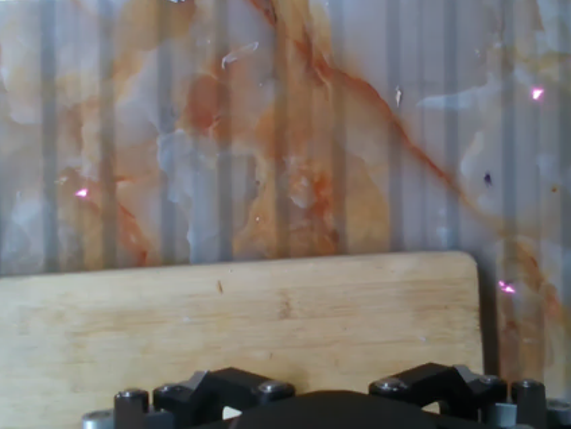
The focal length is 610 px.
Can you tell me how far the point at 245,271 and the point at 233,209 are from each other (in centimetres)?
4.6

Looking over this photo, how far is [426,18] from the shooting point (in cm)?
41.6

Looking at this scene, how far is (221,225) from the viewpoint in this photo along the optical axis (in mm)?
430

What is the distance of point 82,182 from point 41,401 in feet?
0.48

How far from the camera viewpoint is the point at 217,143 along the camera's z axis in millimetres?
428

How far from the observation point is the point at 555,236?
41.3cm

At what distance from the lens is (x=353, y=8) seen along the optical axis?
41.9 centimetres

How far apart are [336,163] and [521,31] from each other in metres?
0.16

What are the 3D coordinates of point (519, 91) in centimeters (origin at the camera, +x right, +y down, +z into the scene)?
(16.3, -8.6, 41.2)

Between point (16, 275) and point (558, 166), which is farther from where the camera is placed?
point (16, 275)

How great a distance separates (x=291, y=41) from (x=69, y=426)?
29.9cm

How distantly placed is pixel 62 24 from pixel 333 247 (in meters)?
0.24

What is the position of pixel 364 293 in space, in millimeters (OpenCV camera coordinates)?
(53, 53, 405)

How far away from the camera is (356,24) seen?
16.51 inches

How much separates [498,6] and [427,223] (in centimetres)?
16.0

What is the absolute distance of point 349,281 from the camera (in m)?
0.41

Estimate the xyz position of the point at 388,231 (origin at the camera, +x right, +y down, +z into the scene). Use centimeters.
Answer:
(7.2, 1.2, 42.1)

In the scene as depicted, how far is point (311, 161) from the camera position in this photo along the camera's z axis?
42.4 cm

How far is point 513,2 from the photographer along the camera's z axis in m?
0.41

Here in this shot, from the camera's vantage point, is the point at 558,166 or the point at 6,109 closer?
the point at 558,166
